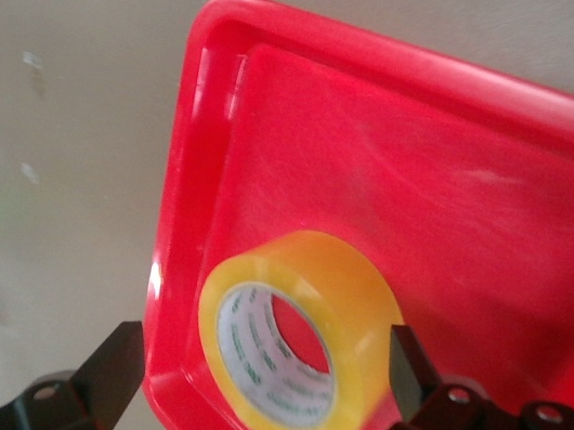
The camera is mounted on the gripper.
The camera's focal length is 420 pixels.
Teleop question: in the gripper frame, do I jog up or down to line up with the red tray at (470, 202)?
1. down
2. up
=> 2
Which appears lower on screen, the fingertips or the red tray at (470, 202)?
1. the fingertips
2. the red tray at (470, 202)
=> 1
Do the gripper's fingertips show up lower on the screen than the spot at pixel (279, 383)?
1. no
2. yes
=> 1
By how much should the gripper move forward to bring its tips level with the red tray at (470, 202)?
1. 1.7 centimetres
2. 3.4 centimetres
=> 2
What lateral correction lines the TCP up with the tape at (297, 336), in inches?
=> 0.4 inches right
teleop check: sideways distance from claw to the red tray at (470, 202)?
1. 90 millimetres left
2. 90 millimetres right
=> 2
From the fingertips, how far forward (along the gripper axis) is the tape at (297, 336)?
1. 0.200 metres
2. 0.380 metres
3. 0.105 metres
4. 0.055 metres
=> 3
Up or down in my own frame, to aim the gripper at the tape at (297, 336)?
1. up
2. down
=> 2
